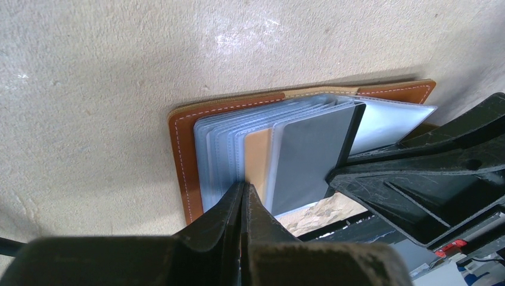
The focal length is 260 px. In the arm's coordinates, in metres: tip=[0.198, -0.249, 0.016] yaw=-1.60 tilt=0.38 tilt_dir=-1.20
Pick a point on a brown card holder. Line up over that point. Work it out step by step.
Brown card holder: pixel (411, 92)
Spot straight below the gripper: (235, 171)
Offset right in the image ≈ 0.115 m
Offset up in the image ≈ 0.038 m
Image right, in the arm's axes = (cos(yaw), sin(yaw)) = (cos(-1.60), sin(-1.60)) = (-0.029, -1.000)
Image up, in the arm's axes = (-sin(yaw), cos(yaw)) = (1.000, -0.029)
Move = offset right * image right + offset up * image up = 0.115 * (-0.029, -1.000) + 0.038 * (1.000, -0.029) = (0.035, -0.116) m
Goal = tip + move = (0.198, -0.249) + (0.035, -0.116) = (0.233, -0.365) m
Distance to move = sqrt(0.035^2 + (-0.116)^2) = 0.121 m
Lined up before moving (within 0.02 m)? 0.121 >= 0.02, so no
